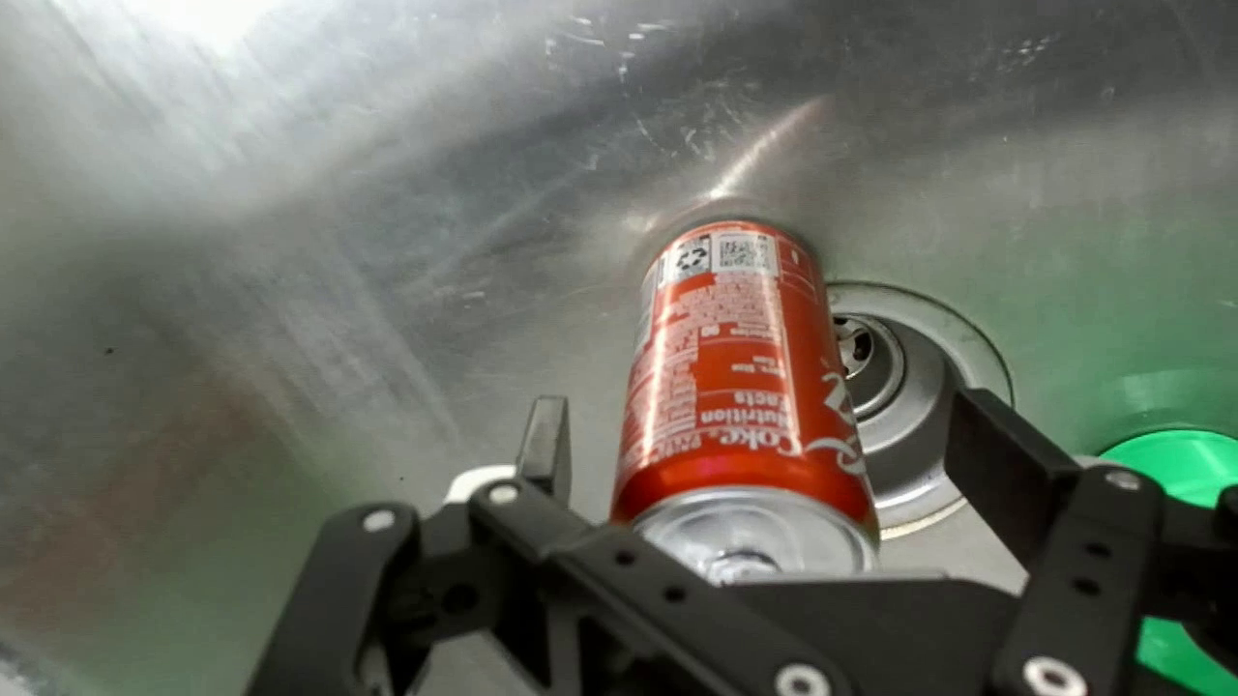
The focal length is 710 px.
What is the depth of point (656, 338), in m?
0.17
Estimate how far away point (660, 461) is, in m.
0.14
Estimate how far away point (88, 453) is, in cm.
17.5
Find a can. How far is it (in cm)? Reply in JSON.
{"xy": [741, 479], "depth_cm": 13.1}
